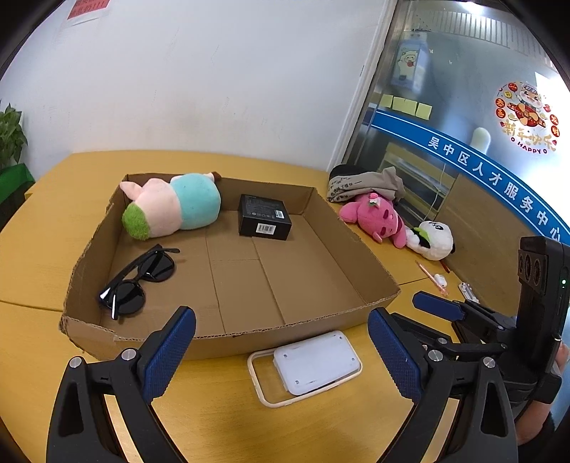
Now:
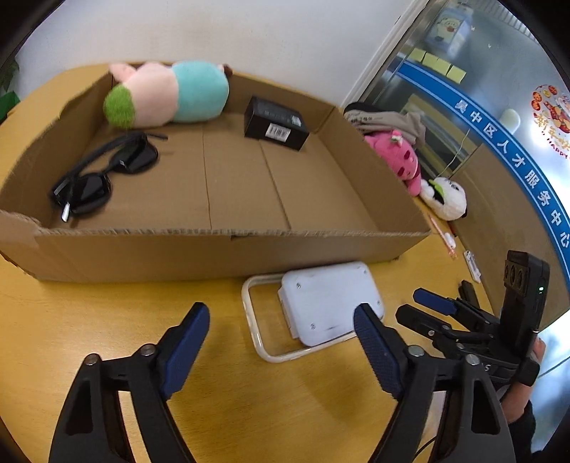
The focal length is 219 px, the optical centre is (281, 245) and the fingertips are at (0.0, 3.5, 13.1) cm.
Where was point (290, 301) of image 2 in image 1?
[280, 367]
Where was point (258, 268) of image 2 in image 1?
[256, 347]
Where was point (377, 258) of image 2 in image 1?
[351, 324]
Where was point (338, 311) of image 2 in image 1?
[317, 370]
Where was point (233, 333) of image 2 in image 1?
[243, 391]
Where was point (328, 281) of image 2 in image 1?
[309, 349]
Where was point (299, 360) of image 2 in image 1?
[291, 405]
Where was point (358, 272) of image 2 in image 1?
[335, 338]
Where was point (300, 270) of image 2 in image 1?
[287, 345]
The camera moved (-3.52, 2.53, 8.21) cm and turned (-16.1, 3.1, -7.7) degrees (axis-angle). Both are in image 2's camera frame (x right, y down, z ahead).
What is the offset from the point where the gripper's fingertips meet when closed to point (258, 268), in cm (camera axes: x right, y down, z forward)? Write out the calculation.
Match in image 1: (256, 347)
Lens distortion: too large to triangulate
Depth ≈ 16.9 cm
Right of the camera = (x - centre x) · depth / focal length = (258 - 281) · 16.9 / 219 = -1.8 cm
Down from the camera = (y - centre y) · depth / focal length = (268 - 245) · 16.9 / 219 = 1.8 cm
From the fingertips = (right, down, depth) - fingertips = (-1.8, 1.8, 16.9) - (0.0, 3.5, 13.1) = (-1.8, -1.7, 3.8) cm
Between the fingers? no
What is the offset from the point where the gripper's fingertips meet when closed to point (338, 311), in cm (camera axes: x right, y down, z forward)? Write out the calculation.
Match in image 1: (317, 370)
Lens distortion: significant, but it mostly cancels in the depth
With the camera's turn undone = (317, 370) rotated by (16.1, -3.1, 7.7) degrees = (290, 300)
Shift in x = 290 - 338 = -48 px
Pixels from centre = 290 - 281 = 9 px
Depth = (focal length · move right - pixels from centre · move ahead) / shift = (219 · (-3.52) - 9 · 8.21) / (-48) = (-770.88 - 73.89) / (-48) = -844.77 / (-48) = 17.6 cm
Right of the camera ≈ 4.8 cm
Down from the camera ≈ 5.6 cm
From the fingertips = (right, down, depth) - fingertips = (4.8, 5.6, 17.6) - (0.0, 3.5, 13.1) = (4.8, 2.1, 4.5) cm
Between the fingers? no
